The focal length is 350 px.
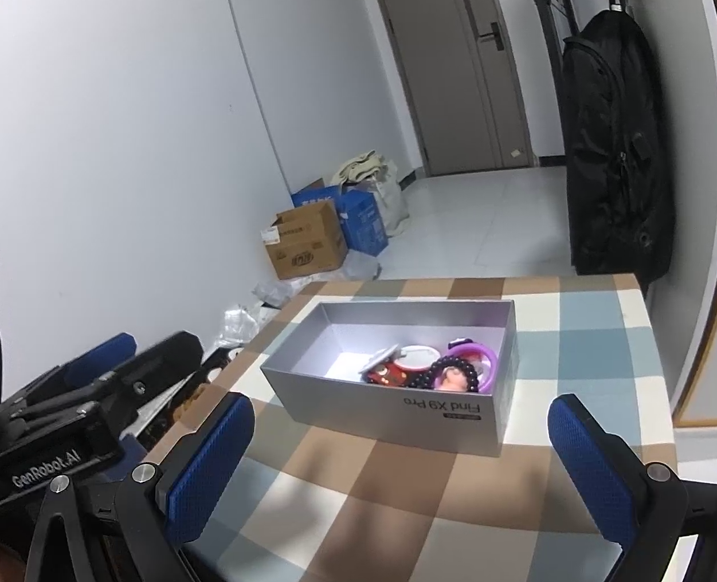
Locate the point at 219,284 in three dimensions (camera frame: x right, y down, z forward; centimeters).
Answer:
(-50.4, -2.2, 121.3)

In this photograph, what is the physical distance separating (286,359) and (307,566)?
0.172 metres

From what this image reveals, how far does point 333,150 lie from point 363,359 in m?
1.661

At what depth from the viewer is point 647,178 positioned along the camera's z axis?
33.9 cm

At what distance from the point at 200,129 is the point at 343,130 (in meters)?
0.963

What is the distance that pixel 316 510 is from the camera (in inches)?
8.31

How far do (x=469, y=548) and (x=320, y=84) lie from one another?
1.970 meters

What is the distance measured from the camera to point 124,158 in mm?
868

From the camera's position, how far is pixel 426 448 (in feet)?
0.755

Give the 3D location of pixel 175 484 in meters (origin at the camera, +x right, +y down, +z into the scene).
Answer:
(-0.044, 0.044, 0.065)

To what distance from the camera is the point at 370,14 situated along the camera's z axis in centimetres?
202.0

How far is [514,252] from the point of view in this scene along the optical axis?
1.275 m

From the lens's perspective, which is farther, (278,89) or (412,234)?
(412,234)

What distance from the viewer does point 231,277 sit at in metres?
1.261

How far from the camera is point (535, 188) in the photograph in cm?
182.2

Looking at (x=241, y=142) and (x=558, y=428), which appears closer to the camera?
(x=558, y=428)

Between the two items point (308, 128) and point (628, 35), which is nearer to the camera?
point (628, 35)
